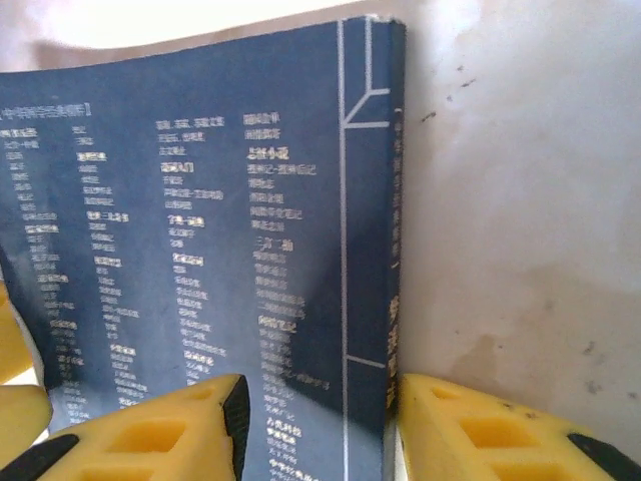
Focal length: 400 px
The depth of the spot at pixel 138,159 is 10.5 cm.
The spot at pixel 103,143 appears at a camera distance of 10.9 cm.
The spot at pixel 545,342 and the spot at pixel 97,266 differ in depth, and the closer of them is the spot at pixel 545,342.
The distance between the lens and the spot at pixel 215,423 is 7.0 cm.
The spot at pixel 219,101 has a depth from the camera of 8.8 cm.
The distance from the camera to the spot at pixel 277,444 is 10.7 cm.
